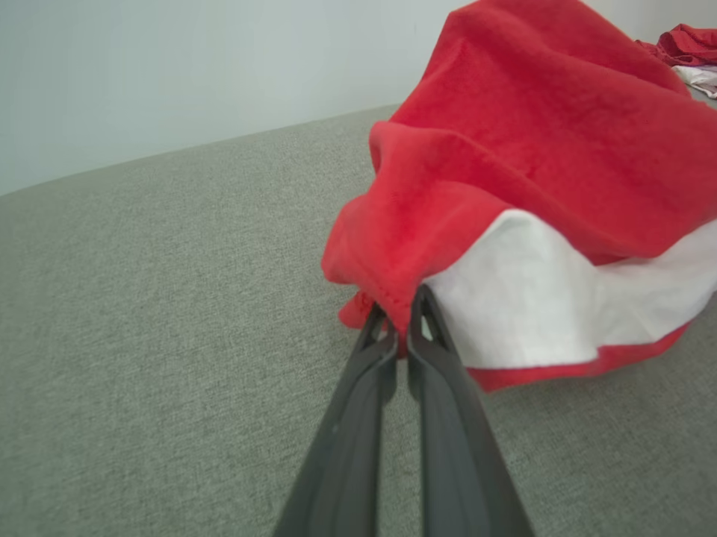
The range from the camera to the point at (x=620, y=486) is 12.9 cm.
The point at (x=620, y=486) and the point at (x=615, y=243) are 9.6 cm apart.
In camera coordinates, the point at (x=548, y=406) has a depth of 14.9 cm.
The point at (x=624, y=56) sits 15.2 cm from the camera.
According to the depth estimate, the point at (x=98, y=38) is 39.5 cm from the camera.
